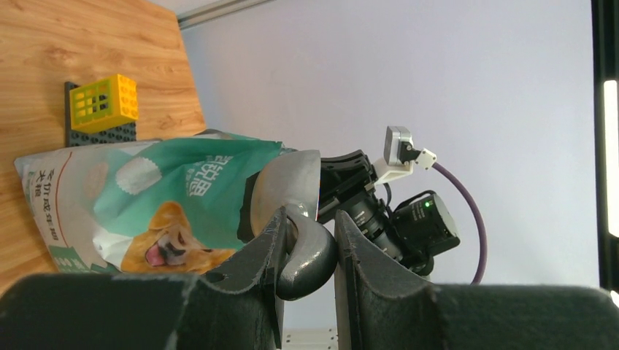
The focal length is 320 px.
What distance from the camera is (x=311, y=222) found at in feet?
0.448

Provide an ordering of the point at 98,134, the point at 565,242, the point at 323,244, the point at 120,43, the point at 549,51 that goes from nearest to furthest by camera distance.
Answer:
the point at 323,244 < the point at 98,134 < the point at 120,43 < the point at 549,51 < the point at 565,242

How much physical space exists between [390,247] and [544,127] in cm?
61.2

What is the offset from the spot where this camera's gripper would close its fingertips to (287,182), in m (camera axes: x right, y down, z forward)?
(-0.014, -0.015, 0.033)

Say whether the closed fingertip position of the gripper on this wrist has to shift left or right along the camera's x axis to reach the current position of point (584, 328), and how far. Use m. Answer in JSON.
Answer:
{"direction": "right", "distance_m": 0.029}

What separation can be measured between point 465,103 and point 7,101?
858 mm

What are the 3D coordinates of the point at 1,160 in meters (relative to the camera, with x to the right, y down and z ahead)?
(-0.399, -0.023, 0.396)

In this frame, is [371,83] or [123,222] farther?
[371,83]

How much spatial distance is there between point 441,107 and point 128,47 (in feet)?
2.351

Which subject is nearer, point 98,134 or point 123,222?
point 123,222

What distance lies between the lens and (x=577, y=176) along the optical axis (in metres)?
0.759

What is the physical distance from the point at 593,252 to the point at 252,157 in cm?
93.7

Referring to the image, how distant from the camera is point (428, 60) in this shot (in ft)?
2.500

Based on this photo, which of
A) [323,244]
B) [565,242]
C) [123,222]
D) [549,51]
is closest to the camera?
[323,244]

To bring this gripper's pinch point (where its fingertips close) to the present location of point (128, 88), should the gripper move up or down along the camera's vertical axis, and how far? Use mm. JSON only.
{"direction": "up", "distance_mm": 154}

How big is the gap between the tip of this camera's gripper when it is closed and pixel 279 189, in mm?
40

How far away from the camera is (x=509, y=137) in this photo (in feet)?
2.521

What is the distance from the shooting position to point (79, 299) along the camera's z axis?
32 mm

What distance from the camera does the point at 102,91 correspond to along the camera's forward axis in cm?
46.8

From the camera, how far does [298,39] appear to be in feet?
2.649

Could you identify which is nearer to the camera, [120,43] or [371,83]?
[120,43]

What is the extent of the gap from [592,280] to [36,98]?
1.244 m

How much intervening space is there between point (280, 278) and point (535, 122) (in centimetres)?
86.1

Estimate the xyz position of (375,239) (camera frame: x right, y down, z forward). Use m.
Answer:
(0.075, 0.076, 0.390)

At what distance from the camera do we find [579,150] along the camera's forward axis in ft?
2.442

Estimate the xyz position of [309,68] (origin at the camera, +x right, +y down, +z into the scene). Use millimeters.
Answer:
(-14, -284, 820)

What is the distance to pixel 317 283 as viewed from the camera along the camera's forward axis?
0.108 metres
